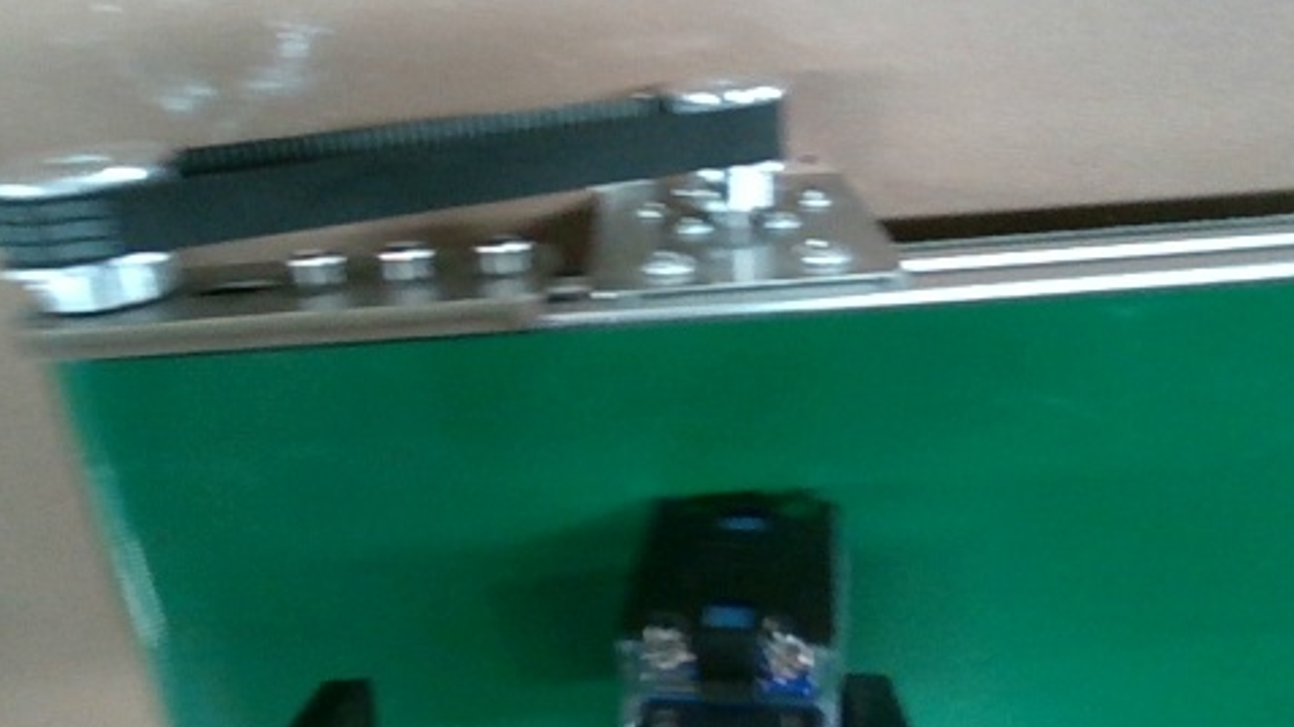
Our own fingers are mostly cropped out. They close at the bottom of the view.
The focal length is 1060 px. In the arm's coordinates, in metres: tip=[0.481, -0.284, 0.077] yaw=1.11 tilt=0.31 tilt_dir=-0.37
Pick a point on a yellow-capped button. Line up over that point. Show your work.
Yellow-capped button: at (731, 671)
Going straight down, the gripper lands at: (612, 648)
Gap right in the picture: about 0.019 m
Gap up in the picture: about 0.015 m (as if seen from straight overhead; perspective puts the point's pixel below the landing spot)
Picture right, in the arm's axes = (cos(yaw), sin(yaw)) = (cos(1.11), sin(1.11)) = (0.445, 0.896)
Picture up, in the arm's axes = (-sin(yaw), cos(yaw)) = (-0.896, 0.445)
Move = gap right * picture right + gap up * picture up = 0.019 * (0.445, 0.896) + 0.015 * (-0.896, 0.445) = (-0.005, 0.024) m
Goal = tip + move = (0.481, -0.284) + (-0.005, 0.024) = (0.476, -0.260) m
Distance to move = sqrt((-0.005)^2 + 0.024^2) = 0.025 m
Lined up to begin with (within 0.02 m)? 0.025 >= 0.02, so no
